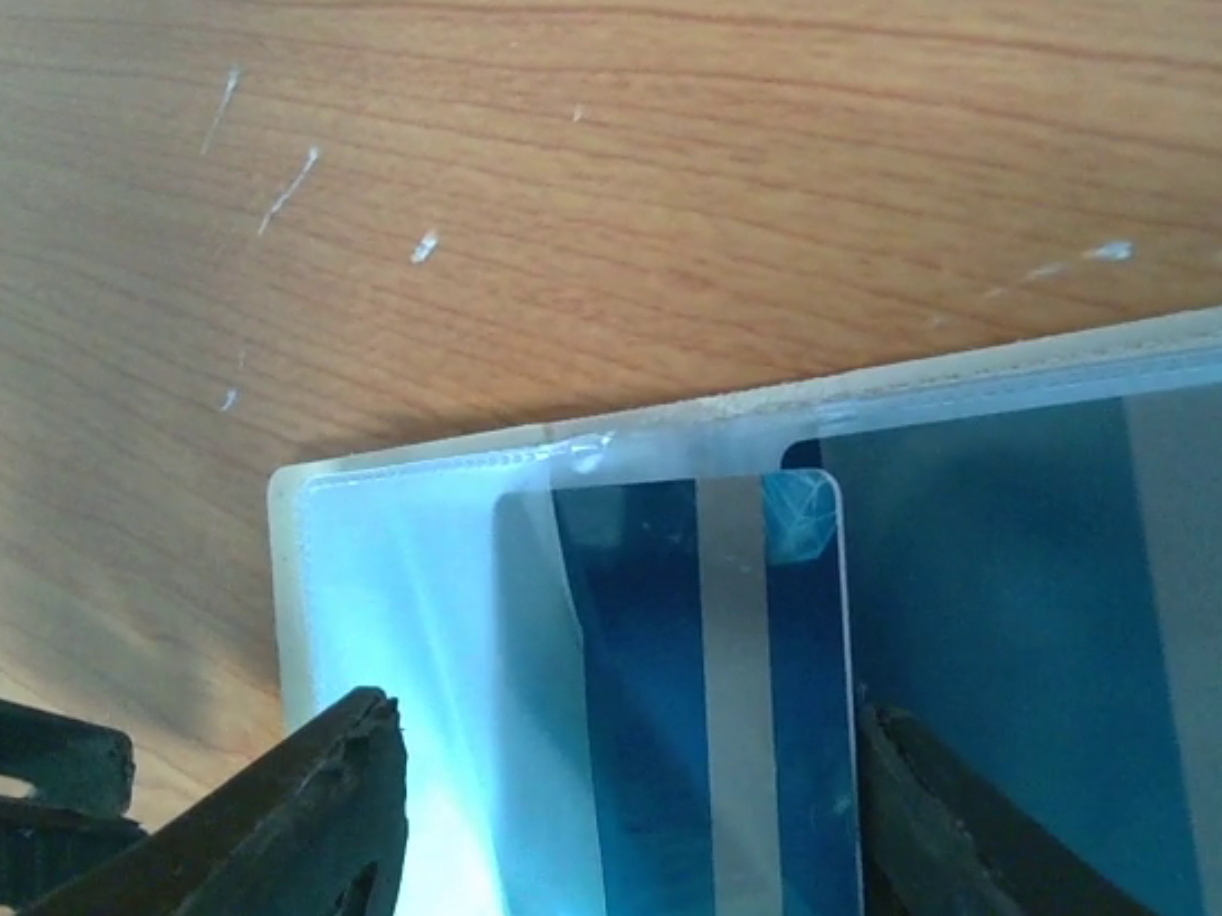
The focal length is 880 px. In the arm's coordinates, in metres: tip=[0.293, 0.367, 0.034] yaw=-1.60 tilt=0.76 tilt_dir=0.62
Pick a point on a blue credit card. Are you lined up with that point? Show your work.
Blue credit card: pixel (707, 584)
Going straight down, the gripper lands at: (698, 707)
Error right in the picture ≈ 0.002 m
Error up in the picture ≈ 0.015 m
Picture right, in the arm's axes = (cos(yaw), sin(yaw)) = (cos(-1.60), sin(-1.60)) = (-0.029, -1.000)
Picture up, in the arm's axes = (-sin(yaw), cos(yaw)) = (1.000, -0.029)
Move = error right × picture right + error up × picture up = 0.002 × (-0.029, -1.000) + 0.015 × (1.000, -0.029) = (0.015, -0.002) m
New position = tip + move = (0.293, 0.367) + (0.015, -0.002) = (0.308, 0.365) m
Distance to move = √(0.015² + (-0.002)²) = 0.015 m
Lined up (within 0.02 m)? 0.015 < 0.02, so yes
